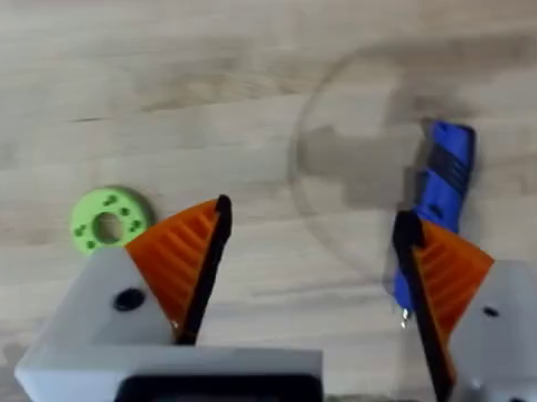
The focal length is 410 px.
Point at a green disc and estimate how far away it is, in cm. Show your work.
Location: (107, 200)
Opposite edges: (71, 226), (147, 209)
Span in the image = √((147 - 71)² + (226 - 209)²) = 78 px
Physical span ≈ 8.8 cm
Depth = focal length · physical span / span in the image = 410 · 8.8 / 78 = 46.3 cm
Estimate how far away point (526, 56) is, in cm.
41.0
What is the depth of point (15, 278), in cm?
49.7
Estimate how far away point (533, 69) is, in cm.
41.2
